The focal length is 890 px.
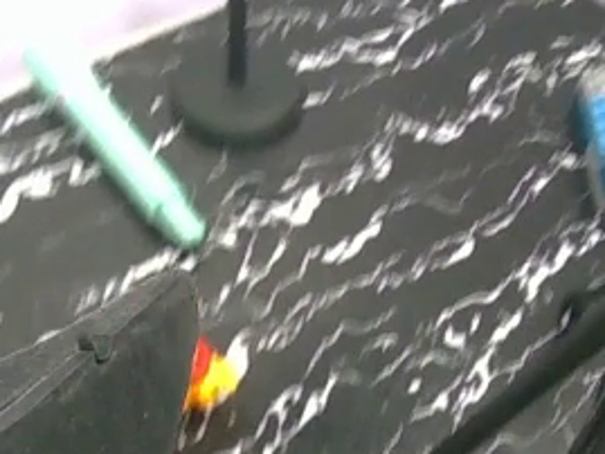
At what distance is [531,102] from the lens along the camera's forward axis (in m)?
0.775

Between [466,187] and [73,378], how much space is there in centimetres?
63.4

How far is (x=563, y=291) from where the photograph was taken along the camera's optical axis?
652 mm

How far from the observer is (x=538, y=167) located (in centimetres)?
72.7

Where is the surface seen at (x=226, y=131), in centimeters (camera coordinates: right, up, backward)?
(-6.1, 7.8, -72.8)

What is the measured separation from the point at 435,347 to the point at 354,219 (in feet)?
0.416

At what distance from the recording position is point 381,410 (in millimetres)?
594

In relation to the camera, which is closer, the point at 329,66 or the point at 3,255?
the point at 3,255

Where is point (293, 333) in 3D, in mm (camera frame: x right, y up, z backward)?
(-5, -74, -630)

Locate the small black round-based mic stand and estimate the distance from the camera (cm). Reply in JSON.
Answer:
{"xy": [237, 91], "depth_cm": 75.6}

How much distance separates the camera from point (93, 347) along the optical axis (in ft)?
0.366

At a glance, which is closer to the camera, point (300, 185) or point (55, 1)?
point (300, 185)

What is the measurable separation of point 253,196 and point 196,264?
75mm

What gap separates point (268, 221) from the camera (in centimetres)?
69.1

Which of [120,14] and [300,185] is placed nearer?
[300,185]

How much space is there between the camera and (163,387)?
136 mm

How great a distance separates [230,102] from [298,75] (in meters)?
0.078

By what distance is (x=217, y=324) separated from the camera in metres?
0.634
